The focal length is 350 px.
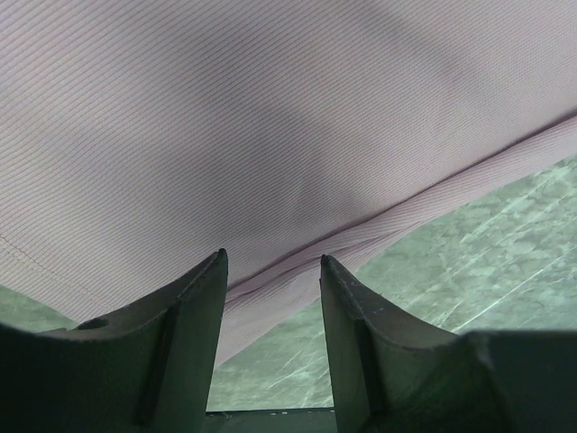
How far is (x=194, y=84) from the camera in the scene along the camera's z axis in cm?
12.4

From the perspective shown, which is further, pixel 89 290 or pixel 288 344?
pixel 288 344

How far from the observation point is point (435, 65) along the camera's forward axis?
148 millimetres

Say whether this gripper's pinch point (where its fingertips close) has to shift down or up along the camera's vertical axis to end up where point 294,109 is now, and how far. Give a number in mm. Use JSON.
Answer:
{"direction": "up", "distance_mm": 61}

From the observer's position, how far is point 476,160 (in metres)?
0.189

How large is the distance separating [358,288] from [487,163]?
13.4 cm

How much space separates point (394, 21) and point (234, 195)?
0.307 feet

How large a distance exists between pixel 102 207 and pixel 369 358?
12.2 cm

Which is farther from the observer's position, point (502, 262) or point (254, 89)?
point (502, 262)

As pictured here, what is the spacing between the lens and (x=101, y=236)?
0.491 feet

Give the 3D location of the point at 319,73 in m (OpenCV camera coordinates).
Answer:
(0.012, -0.056, 0.135)

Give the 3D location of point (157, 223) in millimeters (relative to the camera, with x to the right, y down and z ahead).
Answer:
(-57, 2, 153)

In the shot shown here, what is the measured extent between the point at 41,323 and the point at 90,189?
8.1 centimetres

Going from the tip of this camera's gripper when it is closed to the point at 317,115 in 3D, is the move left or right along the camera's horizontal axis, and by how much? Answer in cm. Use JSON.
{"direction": "right", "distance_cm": 1.8}

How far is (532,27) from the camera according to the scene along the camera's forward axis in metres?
0.150

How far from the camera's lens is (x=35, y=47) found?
105mm

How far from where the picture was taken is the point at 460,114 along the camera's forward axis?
16.7cm

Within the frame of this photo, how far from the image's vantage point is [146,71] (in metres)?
0.118

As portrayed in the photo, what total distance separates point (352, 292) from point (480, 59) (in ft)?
0.406

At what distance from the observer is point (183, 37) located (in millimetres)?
115

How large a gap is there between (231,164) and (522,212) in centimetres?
19.6

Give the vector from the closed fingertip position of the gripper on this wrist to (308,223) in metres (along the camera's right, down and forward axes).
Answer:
(0.017, -0.015, 0.030)

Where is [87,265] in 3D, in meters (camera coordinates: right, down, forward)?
(-0.089, 0.021, 0.156)

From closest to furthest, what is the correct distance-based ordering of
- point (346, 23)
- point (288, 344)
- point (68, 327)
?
point (346, 23), point (68, 327), point (288, 344)

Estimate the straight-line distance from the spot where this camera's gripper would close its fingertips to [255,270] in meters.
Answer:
0.041

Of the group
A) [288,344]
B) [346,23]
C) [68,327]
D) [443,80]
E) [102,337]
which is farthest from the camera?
[288,344]

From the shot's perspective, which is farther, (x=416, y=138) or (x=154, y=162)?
(x=416, y=138)
